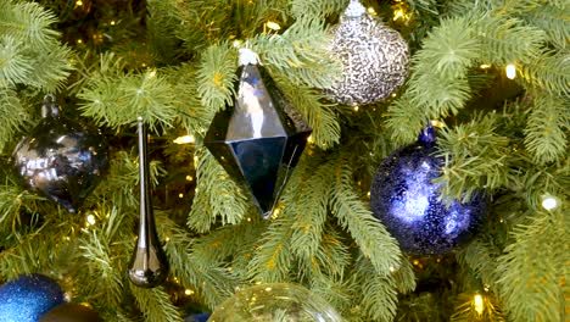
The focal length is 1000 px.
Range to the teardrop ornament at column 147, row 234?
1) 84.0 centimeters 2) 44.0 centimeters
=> 1) 84.0 centimeters
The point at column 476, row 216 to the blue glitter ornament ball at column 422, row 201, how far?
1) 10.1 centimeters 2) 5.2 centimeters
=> 2) 5.2 centimeters
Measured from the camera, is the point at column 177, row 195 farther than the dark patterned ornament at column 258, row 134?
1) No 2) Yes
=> 2) Yes
